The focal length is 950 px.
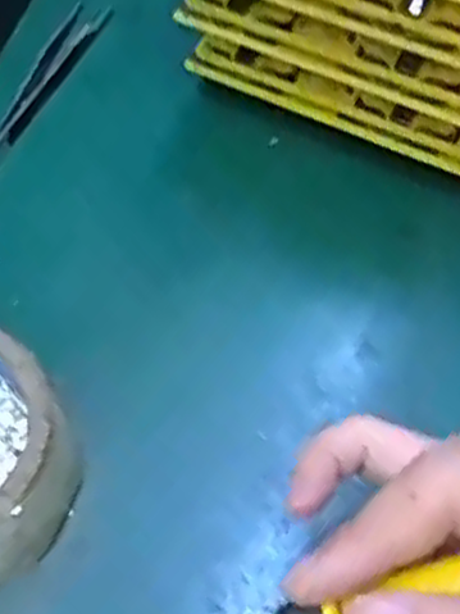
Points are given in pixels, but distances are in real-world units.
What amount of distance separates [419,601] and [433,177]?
212 mm

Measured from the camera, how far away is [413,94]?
360 mm

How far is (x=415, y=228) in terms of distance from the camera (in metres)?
0.383

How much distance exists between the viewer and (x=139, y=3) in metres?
0.454

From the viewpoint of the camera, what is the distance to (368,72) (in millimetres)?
364

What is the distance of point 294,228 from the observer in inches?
14.96

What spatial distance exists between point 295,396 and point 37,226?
131 millimetres

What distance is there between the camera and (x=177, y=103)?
0.420 meters

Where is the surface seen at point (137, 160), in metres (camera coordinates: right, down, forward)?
(-0.038, -0.060, 0.406)

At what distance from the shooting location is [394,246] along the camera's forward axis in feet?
1.251

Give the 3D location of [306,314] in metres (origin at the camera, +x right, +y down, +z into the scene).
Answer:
(0.030, 0.004, 0.366)

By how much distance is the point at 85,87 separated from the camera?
0.432m

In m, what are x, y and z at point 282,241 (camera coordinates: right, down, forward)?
(0.021, -0.025, 0.377)

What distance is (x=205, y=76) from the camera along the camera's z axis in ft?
1.356

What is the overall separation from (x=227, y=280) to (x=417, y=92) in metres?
0.098
